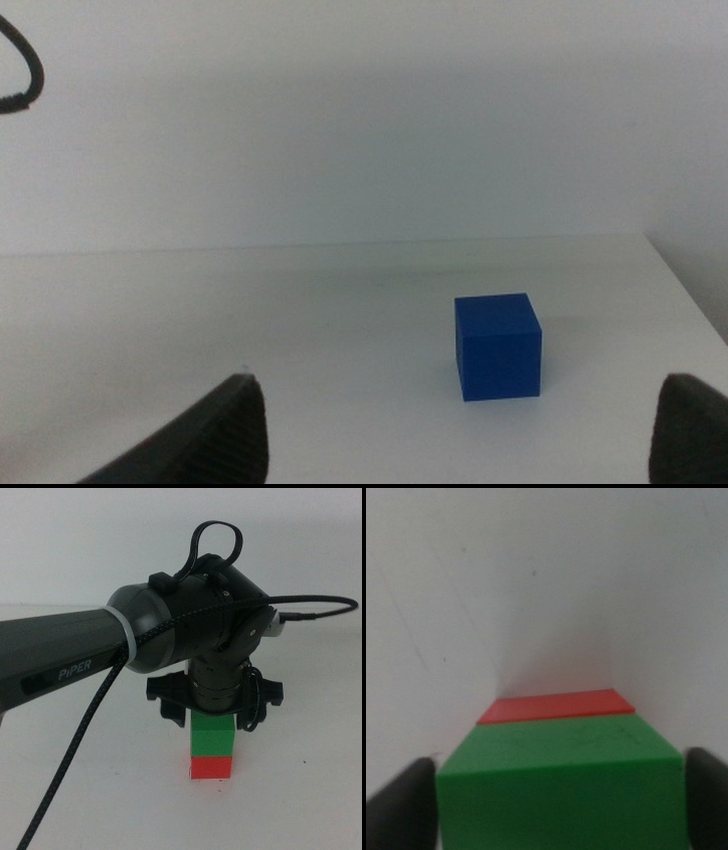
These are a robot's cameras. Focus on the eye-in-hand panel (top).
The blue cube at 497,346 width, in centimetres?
5 centimetres
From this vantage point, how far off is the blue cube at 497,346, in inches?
16 inches
